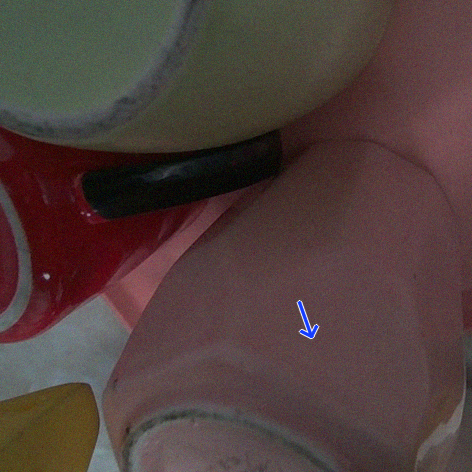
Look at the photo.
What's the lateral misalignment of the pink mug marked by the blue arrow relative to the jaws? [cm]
0.3 right
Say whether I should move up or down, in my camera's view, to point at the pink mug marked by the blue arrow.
up
